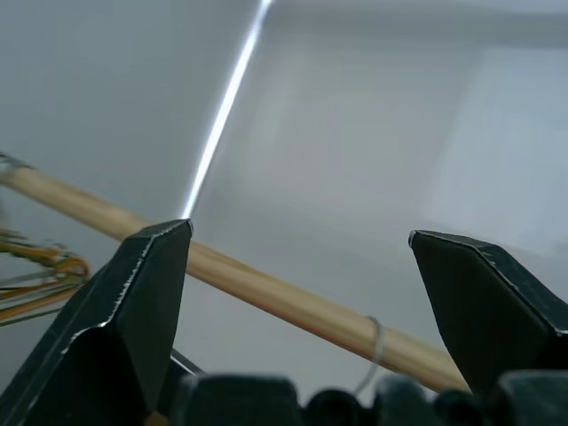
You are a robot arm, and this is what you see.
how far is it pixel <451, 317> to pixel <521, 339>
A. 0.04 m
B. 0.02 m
B
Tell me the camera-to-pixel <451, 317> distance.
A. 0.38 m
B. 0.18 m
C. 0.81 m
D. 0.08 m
D
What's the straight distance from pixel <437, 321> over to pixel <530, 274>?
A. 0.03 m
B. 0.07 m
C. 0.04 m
A
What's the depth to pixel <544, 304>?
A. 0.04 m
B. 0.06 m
B
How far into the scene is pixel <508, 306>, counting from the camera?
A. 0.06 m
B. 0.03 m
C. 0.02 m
A
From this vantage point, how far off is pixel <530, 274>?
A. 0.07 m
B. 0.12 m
A
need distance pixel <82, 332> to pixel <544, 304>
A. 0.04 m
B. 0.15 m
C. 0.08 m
C
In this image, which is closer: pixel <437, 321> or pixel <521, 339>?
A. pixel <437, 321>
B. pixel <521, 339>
B
